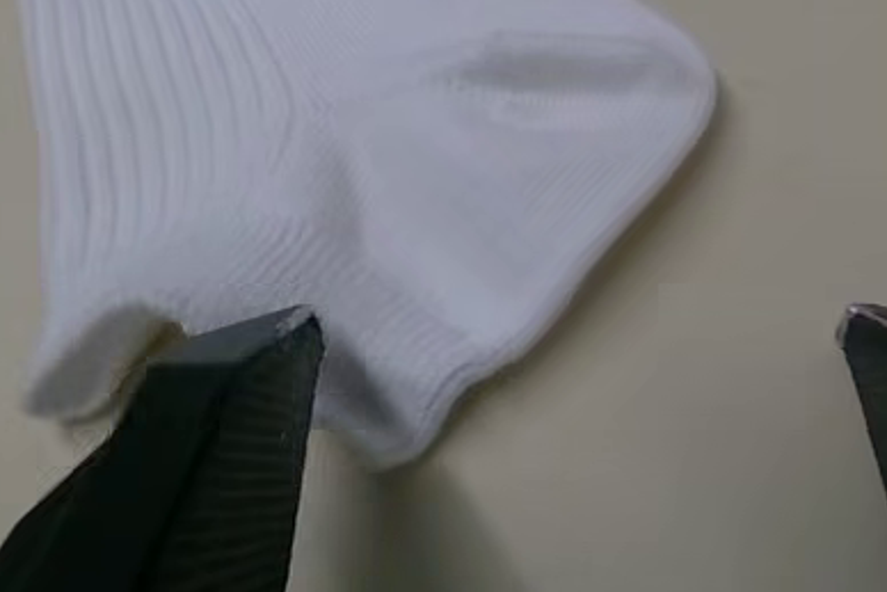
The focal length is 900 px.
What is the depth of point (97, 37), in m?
0.153
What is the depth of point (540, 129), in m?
0.124
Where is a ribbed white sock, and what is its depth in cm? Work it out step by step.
Location: (332, 85)
Opposite edges: (37, 117), (671, 26)
Span in the image = sqrt((671 - 37)^2 + (117 - 26)^2) = 640 px
Real span ≈ 10.4 cm
Distance = focal length * real span / span in the image = 900 * 10.4 / 640 = 14.6 cm
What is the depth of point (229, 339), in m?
0.087
